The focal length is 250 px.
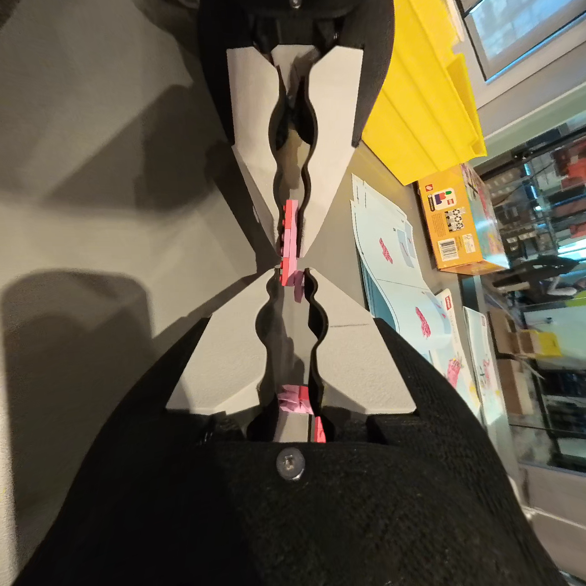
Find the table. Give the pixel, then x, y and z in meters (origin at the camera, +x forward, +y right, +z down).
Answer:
(333, 235), at (0.236, 0.038, -0.055)

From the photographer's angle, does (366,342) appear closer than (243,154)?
Yes

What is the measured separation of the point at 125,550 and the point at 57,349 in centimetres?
9.0

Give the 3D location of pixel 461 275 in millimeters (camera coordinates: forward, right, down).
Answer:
(496, 341, -35)

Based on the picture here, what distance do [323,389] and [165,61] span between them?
0.214m

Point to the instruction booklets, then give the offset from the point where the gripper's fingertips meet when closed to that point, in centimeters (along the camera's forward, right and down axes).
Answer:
(409,285), offset (12.8, 13.3, 0.5)

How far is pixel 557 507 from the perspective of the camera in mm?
2737

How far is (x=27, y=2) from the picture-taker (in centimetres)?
11.5

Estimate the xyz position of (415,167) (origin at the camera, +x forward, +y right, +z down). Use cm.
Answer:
(34.3, 17.1, -17.6)

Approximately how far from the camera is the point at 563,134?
2628 mm

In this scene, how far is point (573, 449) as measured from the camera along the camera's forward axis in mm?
4464

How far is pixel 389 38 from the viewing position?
11.5cm

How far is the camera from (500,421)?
462mm

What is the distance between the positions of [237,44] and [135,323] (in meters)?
0.142

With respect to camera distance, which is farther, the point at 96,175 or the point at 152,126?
the point at 152,126

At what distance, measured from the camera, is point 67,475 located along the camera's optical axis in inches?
3.62

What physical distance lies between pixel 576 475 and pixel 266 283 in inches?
168.82

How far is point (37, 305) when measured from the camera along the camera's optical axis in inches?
3.79

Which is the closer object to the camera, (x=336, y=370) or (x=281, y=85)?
(x=336, y=370)
